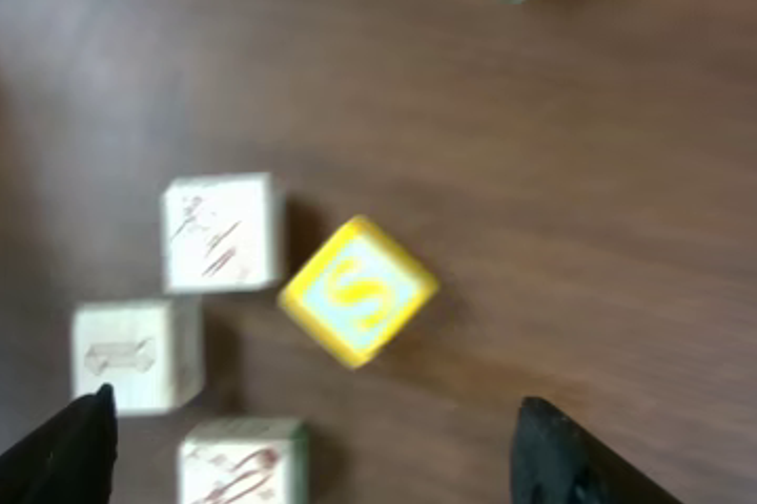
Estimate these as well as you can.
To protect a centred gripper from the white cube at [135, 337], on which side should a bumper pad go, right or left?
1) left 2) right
1) left
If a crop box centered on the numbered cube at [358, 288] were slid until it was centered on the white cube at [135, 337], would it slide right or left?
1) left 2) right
1) left
